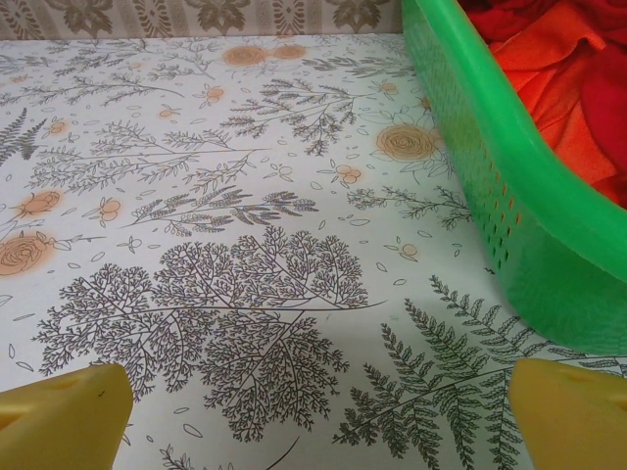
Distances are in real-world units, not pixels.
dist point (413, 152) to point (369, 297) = 0.12 metres.
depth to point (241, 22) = 0.40 metres.
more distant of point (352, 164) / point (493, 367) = Point (352, 164).
